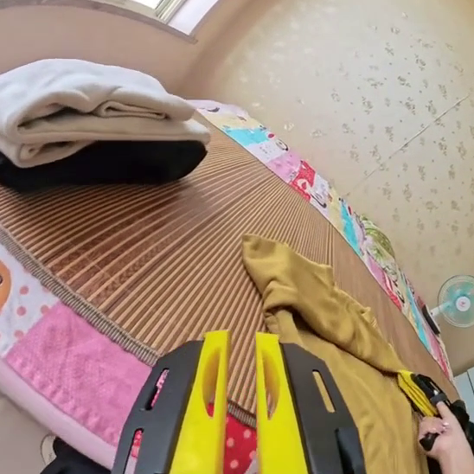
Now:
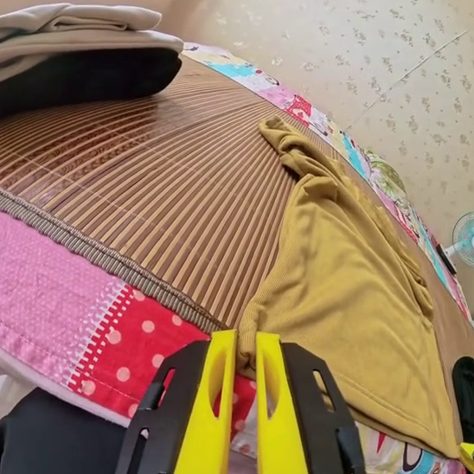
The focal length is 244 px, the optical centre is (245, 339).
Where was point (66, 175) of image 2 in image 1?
[114, 276]
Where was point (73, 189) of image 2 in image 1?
[120, 292]
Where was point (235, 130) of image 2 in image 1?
[246, 218]
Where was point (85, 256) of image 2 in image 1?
[133, 354]
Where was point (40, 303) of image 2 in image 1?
[102, 388]
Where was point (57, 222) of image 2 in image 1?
[111, 323]
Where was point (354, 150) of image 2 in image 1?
[349, 218]
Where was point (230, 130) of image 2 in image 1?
[241, 219]
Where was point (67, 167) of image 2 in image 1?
[114, 267]
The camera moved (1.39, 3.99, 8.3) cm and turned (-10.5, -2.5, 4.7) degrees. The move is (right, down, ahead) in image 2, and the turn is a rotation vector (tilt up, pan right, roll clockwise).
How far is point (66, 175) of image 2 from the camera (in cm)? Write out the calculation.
In image 1: (114, 276)
Lens distortion: too large to triangulate
Depth by eye ≈ 14.8 cm
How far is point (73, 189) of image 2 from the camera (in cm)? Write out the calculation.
In image 1: (120, 292)
Lens distortion: too large to triangulate
Depth by eye ≈ 14.9 cm
